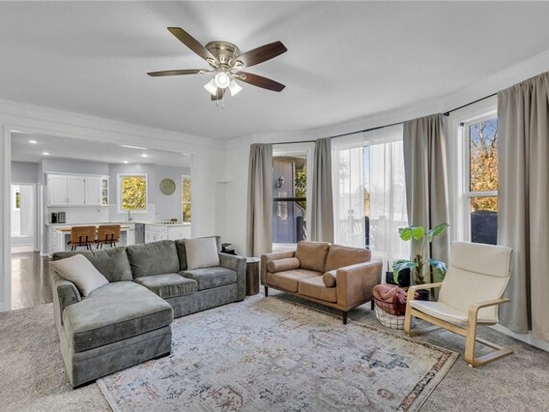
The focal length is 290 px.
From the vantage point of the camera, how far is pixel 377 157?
14.6 ft

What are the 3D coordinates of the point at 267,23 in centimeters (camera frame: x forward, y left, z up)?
(214, 5, 133)

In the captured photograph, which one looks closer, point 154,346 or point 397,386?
point 397,386

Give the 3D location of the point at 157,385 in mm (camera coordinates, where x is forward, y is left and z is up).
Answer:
(2209, 877, -1342)

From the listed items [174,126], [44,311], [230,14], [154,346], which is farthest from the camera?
[174,126]

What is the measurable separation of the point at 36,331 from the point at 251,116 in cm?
371

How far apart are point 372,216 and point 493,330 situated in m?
1.98

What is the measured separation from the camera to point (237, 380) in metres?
2.27

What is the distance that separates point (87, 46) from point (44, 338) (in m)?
2.83

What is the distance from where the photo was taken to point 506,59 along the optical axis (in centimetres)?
269

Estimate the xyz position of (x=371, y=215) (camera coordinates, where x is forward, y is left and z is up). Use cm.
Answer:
(450, -150, -14)

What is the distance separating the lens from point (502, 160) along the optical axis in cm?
296

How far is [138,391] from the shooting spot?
2138mm

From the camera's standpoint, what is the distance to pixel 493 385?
2.17 m

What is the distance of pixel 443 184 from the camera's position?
3626 mm

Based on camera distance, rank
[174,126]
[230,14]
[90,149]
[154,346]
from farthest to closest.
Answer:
[90,149] > [174,126] > [154,346] > [230,14]

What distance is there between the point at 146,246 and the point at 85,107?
206cm

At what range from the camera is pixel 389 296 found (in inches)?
127

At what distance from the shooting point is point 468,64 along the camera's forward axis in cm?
279

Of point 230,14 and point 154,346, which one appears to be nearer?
point 230,14

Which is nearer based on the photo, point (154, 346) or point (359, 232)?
point (154, 346)

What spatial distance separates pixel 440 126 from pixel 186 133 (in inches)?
164

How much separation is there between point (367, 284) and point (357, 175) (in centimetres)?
185
